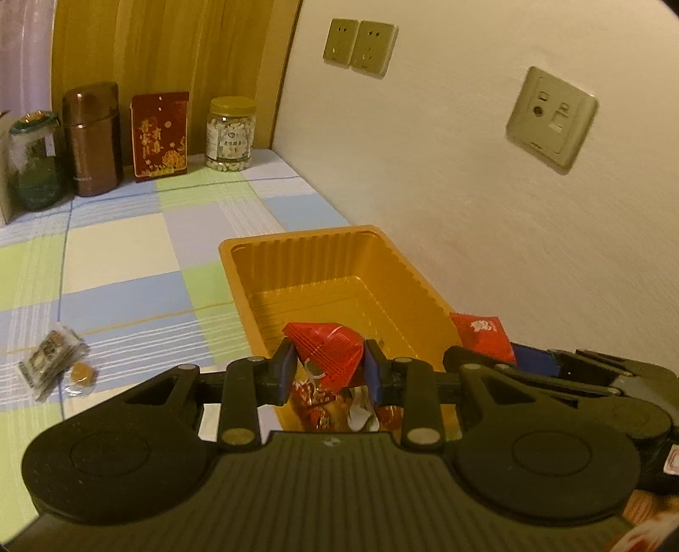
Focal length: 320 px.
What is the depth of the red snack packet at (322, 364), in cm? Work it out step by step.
Actual size ≈ 3.2 cm
Opposite edges: (322, 391), (324, 323)
Size in pixels = sqrt((324 - 322)^2 + (391 - 323)^2) = 68 px
Distance = focal length * actual size / size in pixels = 320 * 3.2 / 68 = 15.1 cm
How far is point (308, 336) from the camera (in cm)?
14.4
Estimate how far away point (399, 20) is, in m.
0.348
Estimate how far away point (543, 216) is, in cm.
27.7
